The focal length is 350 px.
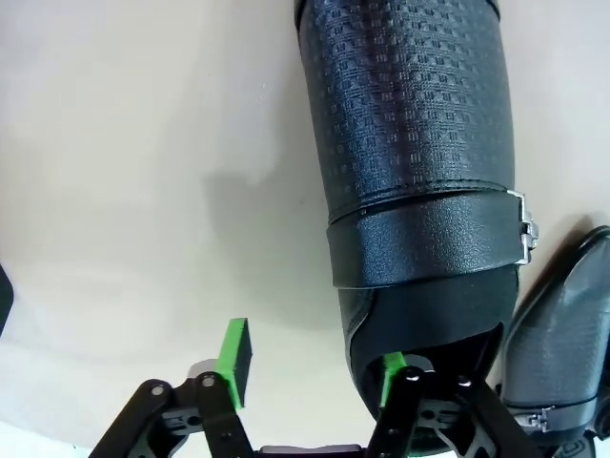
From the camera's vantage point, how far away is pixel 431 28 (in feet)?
0.278

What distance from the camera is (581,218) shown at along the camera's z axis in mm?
187

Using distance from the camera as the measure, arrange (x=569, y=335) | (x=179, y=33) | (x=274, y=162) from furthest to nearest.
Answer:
(x=569, y=335) > (x=274, y=162) > (x=179, y=33)

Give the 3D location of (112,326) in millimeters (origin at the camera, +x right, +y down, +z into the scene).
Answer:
(-149, 71, 233)

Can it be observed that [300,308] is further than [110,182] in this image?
Yes

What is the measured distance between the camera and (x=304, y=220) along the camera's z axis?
0.184 meters

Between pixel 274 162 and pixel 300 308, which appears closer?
pixel 274 162

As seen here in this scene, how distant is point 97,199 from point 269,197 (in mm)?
100

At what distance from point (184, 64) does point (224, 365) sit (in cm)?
12.6

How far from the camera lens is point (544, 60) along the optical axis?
131 mm

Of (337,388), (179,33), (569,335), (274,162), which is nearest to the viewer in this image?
(179,33)

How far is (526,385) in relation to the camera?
22.6 centimetres

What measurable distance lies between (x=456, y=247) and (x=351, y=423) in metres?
0.305

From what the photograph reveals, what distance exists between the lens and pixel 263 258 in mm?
198

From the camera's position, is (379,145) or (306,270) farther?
(306,270)

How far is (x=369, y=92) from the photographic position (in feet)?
0.306

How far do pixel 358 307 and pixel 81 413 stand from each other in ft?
1.420

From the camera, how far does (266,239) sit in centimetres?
19.1

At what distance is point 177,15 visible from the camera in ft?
0.400

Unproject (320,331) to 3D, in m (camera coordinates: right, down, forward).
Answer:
(0.010, 0.068, 0.236)

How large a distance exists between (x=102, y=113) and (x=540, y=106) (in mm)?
227

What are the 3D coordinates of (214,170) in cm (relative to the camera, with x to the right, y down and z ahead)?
(-4.5, -3.2, 16.6)

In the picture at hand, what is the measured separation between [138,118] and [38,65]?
6.9 centimetres
